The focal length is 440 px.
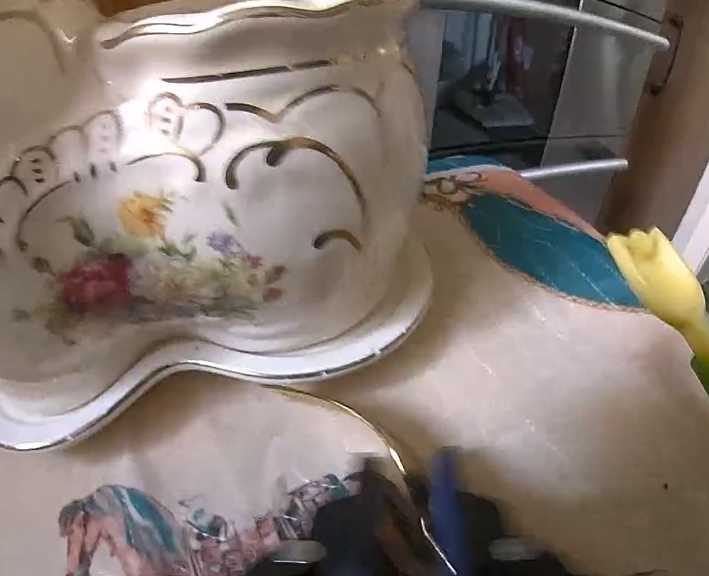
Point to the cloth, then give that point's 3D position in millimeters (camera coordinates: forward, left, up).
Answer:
(552, 371), at (149, -72, -29)

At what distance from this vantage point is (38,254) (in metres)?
0.080

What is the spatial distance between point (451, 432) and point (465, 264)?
0.083m

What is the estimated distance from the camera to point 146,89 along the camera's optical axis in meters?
0.076

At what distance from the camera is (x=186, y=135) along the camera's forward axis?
0.080 meters

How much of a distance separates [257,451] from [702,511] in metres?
0.153

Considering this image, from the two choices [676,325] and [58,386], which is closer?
[676,325]

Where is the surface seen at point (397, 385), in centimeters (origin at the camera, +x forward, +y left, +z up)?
(14.6, -1.4, -3.3)

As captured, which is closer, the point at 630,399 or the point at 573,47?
the point at 630,399

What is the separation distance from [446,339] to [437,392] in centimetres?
2.3

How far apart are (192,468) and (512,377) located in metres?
0.113

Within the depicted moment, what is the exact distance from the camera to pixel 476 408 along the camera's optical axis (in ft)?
0.456

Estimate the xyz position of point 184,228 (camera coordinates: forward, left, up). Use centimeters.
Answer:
(9.0, 3.6, 1.4)

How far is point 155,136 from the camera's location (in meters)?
0.080

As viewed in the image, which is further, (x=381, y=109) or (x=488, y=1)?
(x=488, y=1)

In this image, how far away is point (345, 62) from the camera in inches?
3.21

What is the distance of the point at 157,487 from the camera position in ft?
0.391

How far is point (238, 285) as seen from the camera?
0.102 meters
